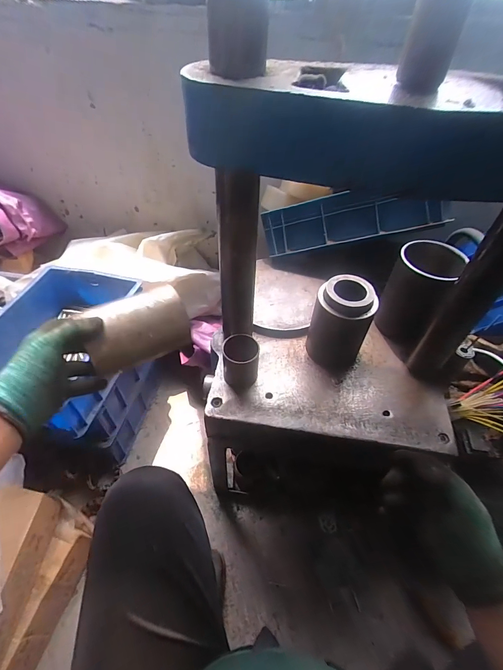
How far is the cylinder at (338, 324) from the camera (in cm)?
66.1
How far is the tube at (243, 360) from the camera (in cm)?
64.2
